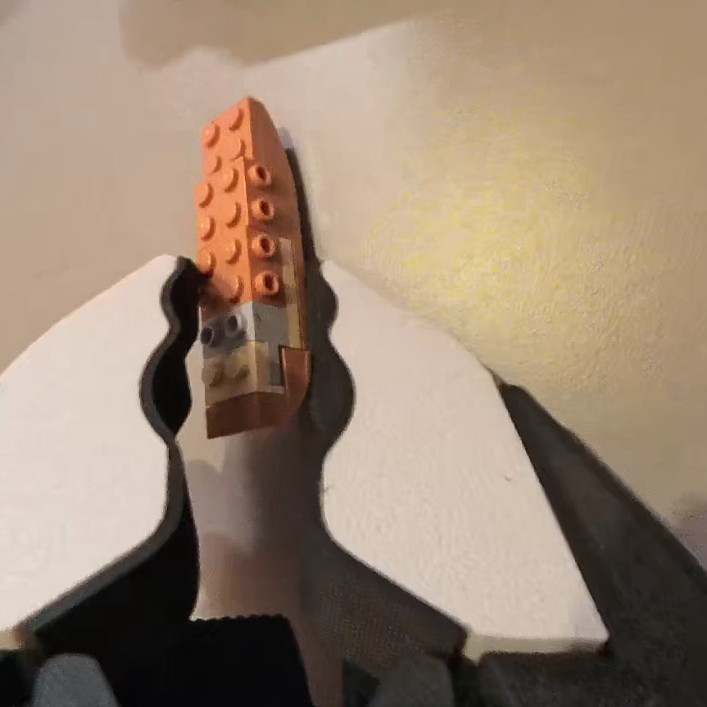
nearest to cam (the spot at (273,575)|the spot at (546,644)) = spot at (546,644)
deeper of the spot at (554,293) and the spot at (505,490) = spot at (554,293)
distance from camera to the spot at (133,467) (cm) = 8
the spot at (500,287) depth (cm) = 13
